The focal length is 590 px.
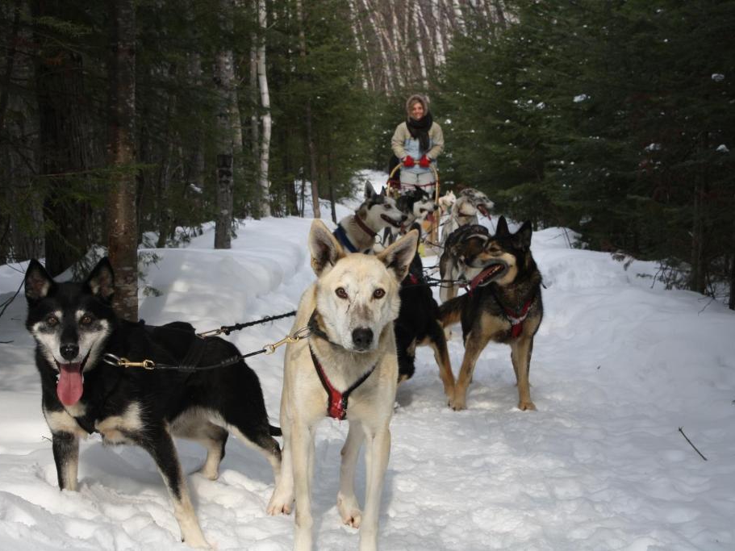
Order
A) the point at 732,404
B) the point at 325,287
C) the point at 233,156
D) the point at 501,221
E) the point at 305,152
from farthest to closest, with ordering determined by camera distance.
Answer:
the point at 305,152
the point at 233,156
the point at 501,221
the point at 732,404
the point at 325,287

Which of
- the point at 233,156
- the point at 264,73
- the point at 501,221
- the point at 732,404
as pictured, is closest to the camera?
the point at 732,404

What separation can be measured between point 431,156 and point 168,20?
656 cm

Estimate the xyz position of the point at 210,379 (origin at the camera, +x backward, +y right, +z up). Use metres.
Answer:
(-3.55, -0.94, -0.62)

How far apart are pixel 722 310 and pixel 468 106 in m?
14.1

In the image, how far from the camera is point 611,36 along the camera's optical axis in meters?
8.63

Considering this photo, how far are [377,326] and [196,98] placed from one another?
16.5ft

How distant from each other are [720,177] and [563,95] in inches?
241

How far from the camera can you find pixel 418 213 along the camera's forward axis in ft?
36.8

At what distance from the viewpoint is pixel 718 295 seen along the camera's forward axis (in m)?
9.75

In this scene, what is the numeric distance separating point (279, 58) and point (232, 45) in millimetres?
15863

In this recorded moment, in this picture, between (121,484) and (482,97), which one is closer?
(121,484)

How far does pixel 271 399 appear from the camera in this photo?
5387 mm

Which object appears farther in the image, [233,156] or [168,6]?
[233,156]

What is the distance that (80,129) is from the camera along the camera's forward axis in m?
6.39

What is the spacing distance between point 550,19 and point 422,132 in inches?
271

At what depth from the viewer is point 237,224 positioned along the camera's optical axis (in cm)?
1600

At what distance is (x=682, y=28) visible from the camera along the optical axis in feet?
24.3

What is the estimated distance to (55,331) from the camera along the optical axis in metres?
2.97

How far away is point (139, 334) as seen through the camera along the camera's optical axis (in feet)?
11.2

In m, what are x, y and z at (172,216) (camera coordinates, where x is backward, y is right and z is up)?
(-8.81, -2.90, 0.88)

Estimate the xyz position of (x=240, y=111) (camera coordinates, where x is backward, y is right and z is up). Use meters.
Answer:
(-8.66, -1.85, 2.39)

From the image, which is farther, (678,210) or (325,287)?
(678,210)
